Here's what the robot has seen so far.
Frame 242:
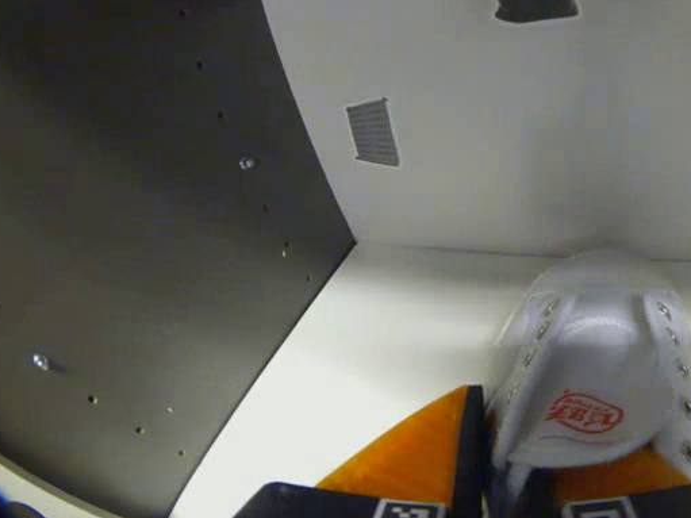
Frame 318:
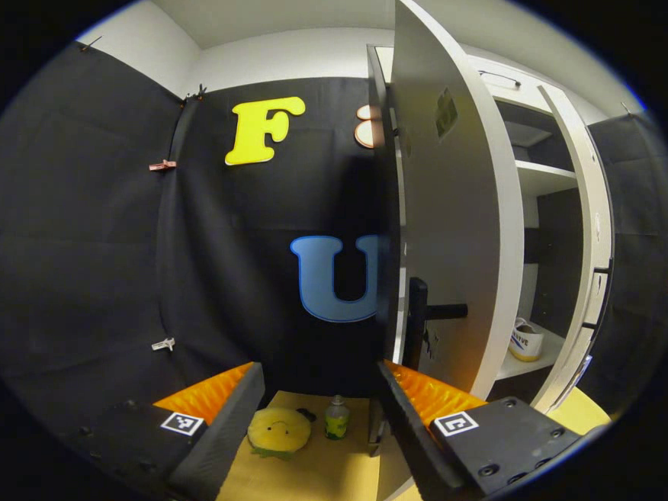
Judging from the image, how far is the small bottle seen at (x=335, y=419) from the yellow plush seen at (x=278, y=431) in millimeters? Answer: 156 millimetres
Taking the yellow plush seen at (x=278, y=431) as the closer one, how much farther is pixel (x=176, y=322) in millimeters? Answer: 263 millimetres
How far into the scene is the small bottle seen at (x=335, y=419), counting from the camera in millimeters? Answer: 501 millimetres
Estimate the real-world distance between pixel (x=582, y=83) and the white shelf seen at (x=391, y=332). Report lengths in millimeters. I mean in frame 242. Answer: 175 millimetres
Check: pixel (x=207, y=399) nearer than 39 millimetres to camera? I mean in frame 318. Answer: no
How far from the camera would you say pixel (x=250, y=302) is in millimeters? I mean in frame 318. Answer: 762 millimetres
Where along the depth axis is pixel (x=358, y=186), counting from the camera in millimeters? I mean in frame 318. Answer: 769 millimetres
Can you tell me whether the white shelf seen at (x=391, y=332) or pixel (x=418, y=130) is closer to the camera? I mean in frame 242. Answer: pixel (x=418, y=130)
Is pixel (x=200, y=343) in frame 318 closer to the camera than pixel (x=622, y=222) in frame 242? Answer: no
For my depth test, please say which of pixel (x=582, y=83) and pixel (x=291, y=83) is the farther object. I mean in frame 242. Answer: pixel (x=291, y=83)
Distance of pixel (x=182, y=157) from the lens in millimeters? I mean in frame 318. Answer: 729 millimetres
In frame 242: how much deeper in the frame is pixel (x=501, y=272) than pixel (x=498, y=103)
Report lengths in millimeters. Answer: 70 millimetres
